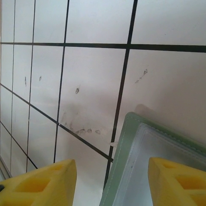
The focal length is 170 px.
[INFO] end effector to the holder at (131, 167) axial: 3.0 cm
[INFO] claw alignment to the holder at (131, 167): right 1.7 cm, down 3.2 cm
